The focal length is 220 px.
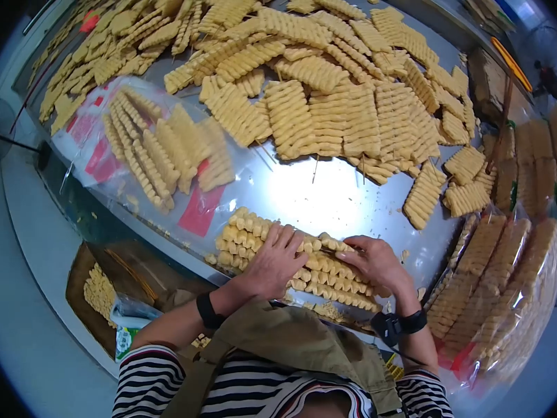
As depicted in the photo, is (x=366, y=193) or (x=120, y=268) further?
(x=120, y=268)

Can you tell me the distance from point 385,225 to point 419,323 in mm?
239

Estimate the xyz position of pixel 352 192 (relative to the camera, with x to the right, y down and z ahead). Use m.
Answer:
(0.157, -0.035, 0.440)

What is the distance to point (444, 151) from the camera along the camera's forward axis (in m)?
0.448

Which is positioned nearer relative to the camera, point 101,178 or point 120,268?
point 101,178

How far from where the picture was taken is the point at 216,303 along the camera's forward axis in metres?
0.283

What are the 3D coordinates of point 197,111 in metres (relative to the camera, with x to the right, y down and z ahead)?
(-0.188, -0.222, 0.430)

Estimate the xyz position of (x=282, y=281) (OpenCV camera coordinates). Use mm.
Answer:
(5, 110, 315)

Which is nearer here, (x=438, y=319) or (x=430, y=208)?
(x=438, y=319)

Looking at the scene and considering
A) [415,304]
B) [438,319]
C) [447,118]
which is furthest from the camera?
[447,118]

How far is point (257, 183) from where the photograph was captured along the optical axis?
434mm

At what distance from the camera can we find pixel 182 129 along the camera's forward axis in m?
0.402

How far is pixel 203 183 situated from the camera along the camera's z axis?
1.371 ft

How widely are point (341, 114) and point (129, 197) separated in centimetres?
50.8

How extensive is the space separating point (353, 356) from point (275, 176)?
351 millimetres

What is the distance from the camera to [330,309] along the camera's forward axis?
1.357 feet

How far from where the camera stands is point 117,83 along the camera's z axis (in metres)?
0.443

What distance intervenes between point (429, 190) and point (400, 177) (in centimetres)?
8.9

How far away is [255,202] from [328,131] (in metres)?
0.207

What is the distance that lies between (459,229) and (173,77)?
0.883 metres

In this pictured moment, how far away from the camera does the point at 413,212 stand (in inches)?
16.56

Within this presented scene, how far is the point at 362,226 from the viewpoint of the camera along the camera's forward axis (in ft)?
1.430

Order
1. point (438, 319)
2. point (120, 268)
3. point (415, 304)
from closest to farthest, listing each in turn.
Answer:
point (415, 304) → point (438, 319) → point (120, 268)
